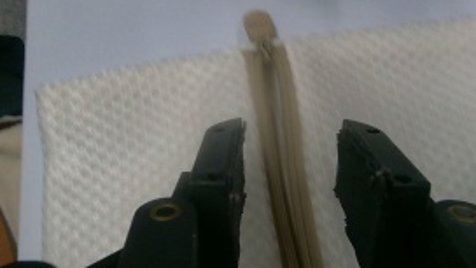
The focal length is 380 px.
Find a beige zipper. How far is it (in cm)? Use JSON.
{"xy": [268, 62], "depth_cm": 14.1}
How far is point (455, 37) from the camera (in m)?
0.143
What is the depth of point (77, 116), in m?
0.133
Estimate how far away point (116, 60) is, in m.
0.147
